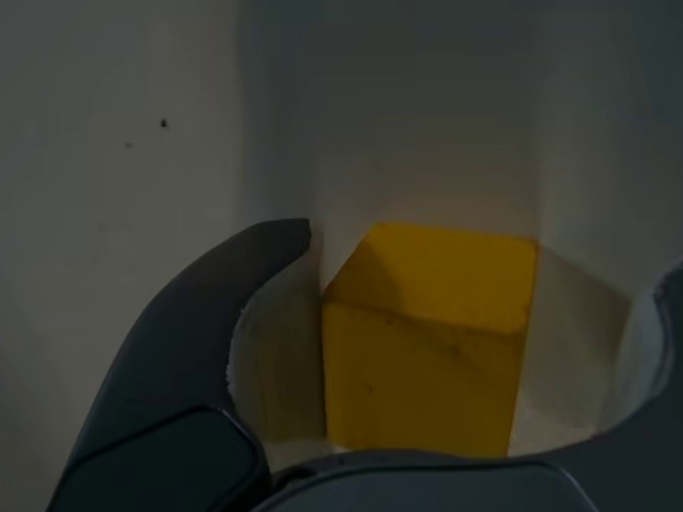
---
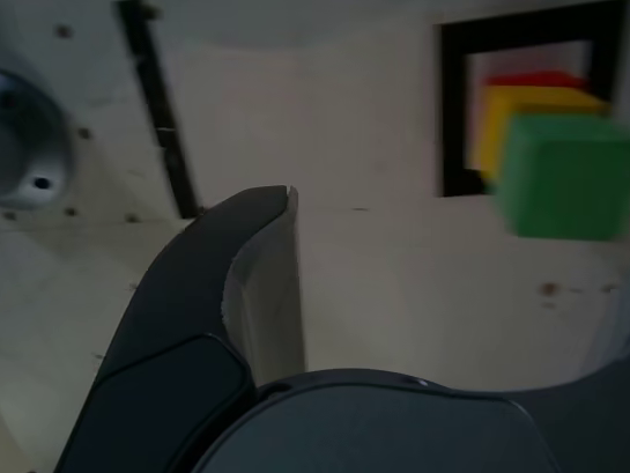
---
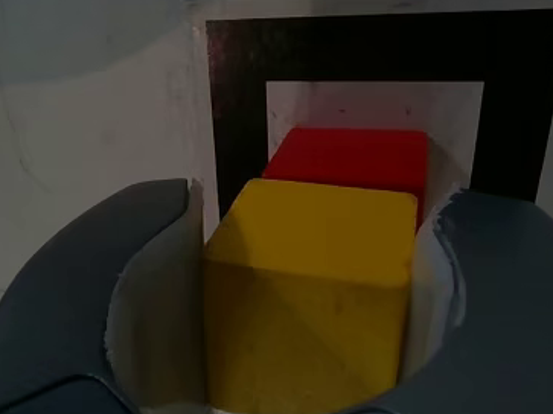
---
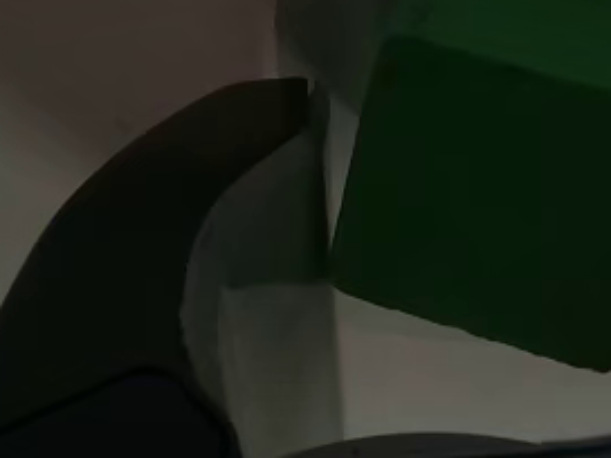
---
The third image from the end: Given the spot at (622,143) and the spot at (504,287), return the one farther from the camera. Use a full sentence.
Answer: Seen from the camera, of the spot at (622,143) and the spot at (504,287) the further one is the spot at (504,287).
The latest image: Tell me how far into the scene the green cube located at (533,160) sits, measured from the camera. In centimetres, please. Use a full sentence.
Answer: The distance between the lens and the green cube located at (533,160) is 9.7 centimeters.
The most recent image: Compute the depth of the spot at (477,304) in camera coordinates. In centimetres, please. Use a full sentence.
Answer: The picture puts the spot at (477,304) at a depth of 10.8 centimeters.
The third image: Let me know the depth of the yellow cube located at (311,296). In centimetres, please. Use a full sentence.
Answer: The yellow cube located at (311,296) sits 10.4 centimeters from the camera.
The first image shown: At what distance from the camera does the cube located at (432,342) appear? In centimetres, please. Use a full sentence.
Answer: The distance between the lens and the cube located at (432,342) is 10.7 centimeters.
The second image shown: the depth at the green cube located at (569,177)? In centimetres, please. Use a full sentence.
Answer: The green cube located at (569,177) lies at roughly 15.3 centimeters from the camera.
